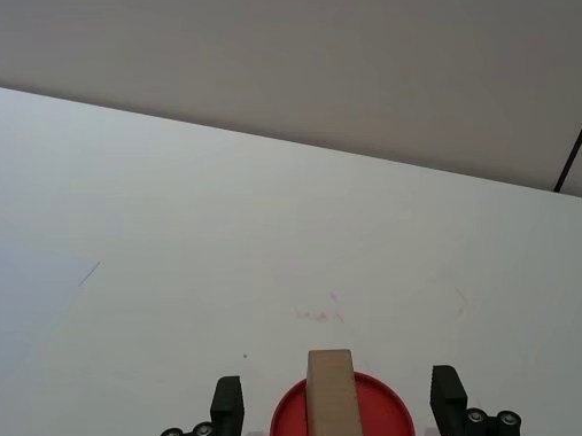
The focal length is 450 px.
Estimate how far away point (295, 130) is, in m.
0.409
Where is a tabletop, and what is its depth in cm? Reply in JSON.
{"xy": [132, 223], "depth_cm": 31.5}
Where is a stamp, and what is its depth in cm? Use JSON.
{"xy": [333, 414], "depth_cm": 17.9}
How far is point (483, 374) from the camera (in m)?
0.256
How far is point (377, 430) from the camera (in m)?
0.219
